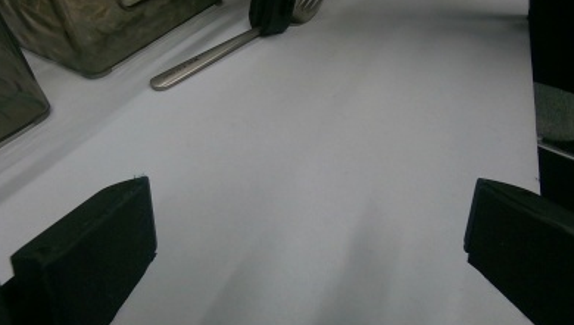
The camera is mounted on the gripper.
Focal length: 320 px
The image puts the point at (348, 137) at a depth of 0.194m.
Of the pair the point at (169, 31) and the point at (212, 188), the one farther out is the point at (169, 31).
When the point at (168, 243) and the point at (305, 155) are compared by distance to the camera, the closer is the point at (168, 243).
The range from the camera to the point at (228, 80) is 0.217m.
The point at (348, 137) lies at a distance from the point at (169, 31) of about 0.164m.
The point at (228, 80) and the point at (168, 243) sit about 0.121m from each other.
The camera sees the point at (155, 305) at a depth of 0.122m.
